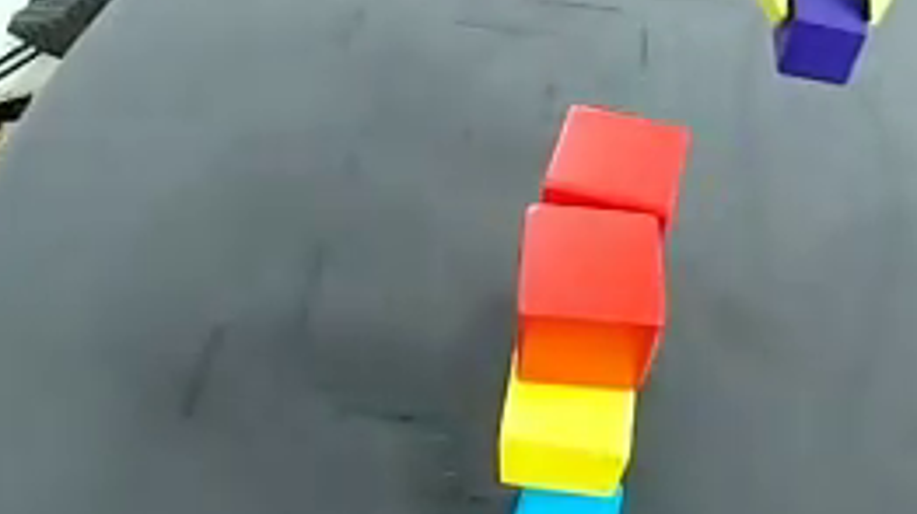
If I put my fingers on the left side of the red cube @ (621,159), from the camera's view, are they between the red cube @ (621,159) and the purple cube @ (824,36)?
no
If the image is read out row by row starting from the top, is the red cube @ (621,159) reached after the yellow cube @ (565,431)?
no
If someone accidentally deleted half the image and the purple cube @ (824,36) vanished, which half went, left or right?
right
Left or right: which direction should I push the red cube @ (621,159) to close its gap with the photo's centre line?
left
Suppose one were moved onto the camera's line of sight to the other, both keeping their distances. Which of the purple cube @ (824,36) or the red cube @ (621,159) would do the blocking?
the red cube
Ranking the objects by how close they appear to the image's bottom edge, closest first, does the red cube @ (621,159) rank above the yellow cube @ (565,431)?
no
